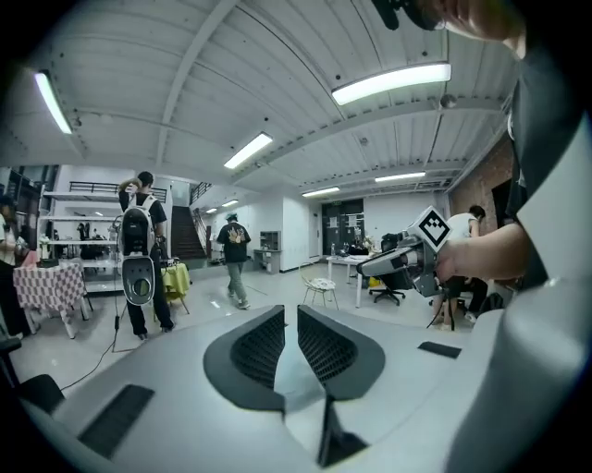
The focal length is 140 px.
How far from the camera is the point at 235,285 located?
6.627ft

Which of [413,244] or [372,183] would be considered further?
[372,183]

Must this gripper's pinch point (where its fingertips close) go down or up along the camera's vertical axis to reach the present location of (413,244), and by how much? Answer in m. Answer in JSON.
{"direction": "up", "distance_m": 0.039}

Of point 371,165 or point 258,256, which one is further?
point 258,256

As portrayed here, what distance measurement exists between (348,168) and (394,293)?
10.258ft

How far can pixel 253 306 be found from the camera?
2.094m

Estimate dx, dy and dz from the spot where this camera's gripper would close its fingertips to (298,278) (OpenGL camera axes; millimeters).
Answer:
(146, -1081, -3576)

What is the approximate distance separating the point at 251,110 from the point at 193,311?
121.24 inches

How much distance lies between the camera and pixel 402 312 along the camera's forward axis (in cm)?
161.7

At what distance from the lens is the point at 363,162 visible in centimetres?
293.9

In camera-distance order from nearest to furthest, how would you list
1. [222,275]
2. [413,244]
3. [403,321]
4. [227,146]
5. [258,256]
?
[413,244]
[403,321]
[227,146]
[222,275]
[258,256]

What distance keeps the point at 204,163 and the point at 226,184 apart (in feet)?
3.135

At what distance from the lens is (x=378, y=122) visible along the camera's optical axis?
1443 millimetres

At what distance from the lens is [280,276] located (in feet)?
12.570

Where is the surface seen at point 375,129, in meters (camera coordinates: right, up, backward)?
(1.408, 1.836, -1.825)

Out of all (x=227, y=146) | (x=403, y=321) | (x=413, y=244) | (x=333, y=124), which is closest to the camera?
(x=413, y=244)

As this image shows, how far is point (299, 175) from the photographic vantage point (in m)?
3.814

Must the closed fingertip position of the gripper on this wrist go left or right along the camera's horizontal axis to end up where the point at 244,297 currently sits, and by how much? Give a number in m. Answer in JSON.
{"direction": "left", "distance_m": 0.762}

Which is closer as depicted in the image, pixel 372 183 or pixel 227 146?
pixel 227 146

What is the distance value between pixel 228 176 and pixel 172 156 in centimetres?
165.2

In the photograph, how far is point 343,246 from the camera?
2923mm

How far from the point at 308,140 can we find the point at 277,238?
9.473 feet

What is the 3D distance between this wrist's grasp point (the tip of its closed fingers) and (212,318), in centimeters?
216.7

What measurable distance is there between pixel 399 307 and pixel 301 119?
11.035 feet

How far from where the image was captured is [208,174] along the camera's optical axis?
3.288m

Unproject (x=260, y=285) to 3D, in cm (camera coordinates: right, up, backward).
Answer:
(-75.3, -112.9, -311.9)

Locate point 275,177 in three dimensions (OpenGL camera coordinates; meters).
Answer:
(-0.511, 1.738, -3.892)
